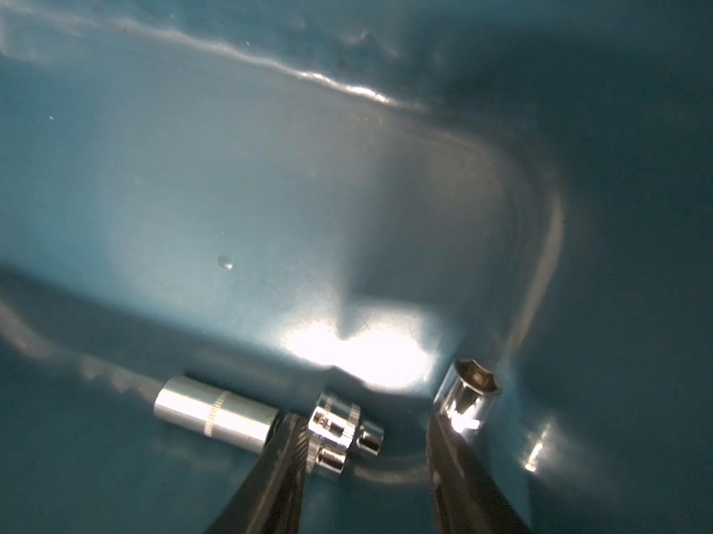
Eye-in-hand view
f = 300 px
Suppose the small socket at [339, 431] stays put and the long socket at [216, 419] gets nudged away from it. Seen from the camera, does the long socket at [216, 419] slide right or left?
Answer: Left.
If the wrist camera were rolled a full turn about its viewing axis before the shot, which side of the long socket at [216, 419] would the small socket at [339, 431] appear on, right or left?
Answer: Right.
